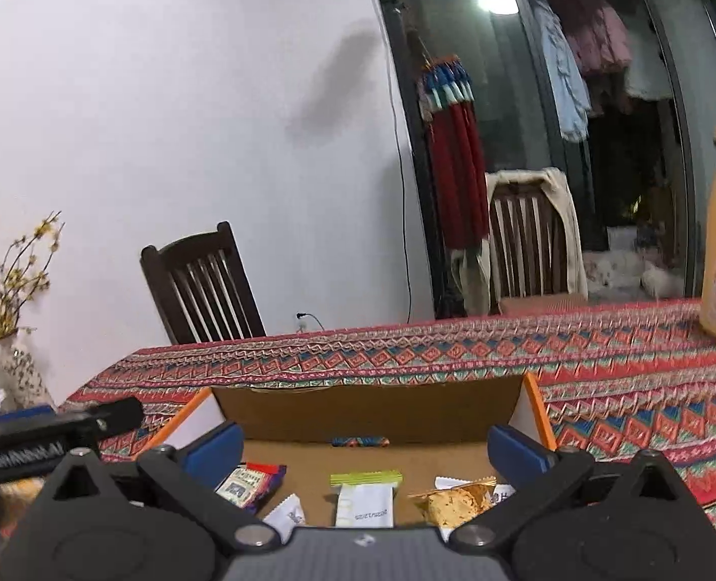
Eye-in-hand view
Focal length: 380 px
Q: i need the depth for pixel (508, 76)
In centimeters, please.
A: I'd estimate 166.8 cm.
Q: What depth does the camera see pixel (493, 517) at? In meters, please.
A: Estimated at 0.056 m.
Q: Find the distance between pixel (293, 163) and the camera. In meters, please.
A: Looks like 1.871 m.
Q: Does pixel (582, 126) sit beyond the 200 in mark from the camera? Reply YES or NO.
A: NO
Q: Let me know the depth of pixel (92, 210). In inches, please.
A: I'd estimate 28.1 in.
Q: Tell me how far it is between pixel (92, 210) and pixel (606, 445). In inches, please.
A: 40.3 in
